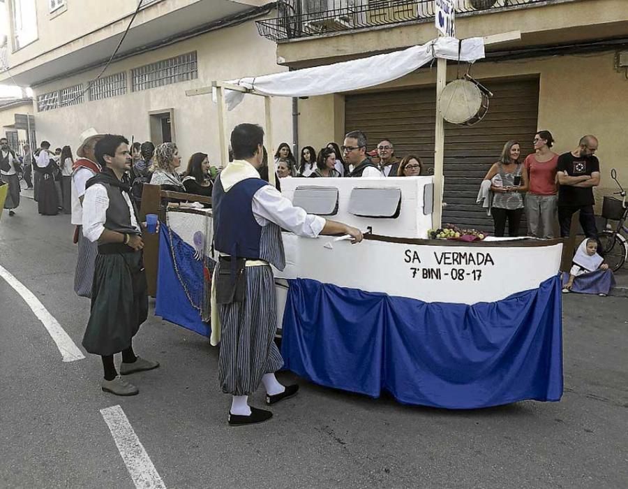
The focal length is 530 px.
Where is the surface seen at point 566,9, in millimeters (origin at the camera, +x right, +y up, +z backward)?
(3129, 2905, -6586)

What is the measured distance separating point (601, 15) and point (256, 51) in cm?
636

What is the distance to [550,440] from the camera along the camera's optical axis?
3143 millimetres

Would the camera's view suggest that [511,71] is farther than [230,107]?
Yes

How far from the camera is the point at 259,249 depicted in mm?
3262

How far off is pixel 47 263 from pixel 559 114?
8.17 meters

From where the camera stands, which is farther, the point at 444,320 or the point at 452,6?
the point at 452,6

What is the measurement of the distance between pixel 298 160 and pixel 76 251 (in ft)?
14.5

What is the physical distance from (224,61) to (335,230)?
9.27 m

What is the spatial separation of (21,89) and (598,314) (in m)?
27.0

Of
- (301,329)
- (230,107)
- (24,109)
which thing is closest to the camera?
(301,329)

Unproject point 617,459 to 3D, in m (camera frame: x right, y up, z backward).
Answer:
(1.67, -1.18, -2.94)

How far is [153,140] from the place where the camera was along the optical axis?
1428cm

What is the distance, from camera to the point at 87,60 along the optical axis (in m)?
16.3

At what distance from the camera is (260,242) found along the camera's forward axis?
10.7ft

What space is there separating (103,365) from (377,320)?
2068 millimetres

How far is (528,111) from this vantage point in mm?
8328

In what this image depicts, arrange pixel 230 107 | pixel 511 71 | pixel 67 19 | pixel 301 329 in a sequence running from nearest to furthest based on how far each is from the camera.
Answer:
pixel 301 329 → pixel 230 107 → pixel 511 71 → pixel 67 19

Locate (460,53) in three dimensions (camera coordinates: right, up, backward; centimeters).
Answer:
(98, 128, -358)

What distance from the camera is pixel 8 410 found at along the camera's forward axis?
3596mm

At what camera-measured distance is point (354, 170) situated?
188 inches

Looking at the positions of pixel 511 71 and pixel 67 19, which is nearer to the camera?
pixel 511 71

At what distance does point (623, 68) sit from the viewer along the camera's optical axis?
723 cm
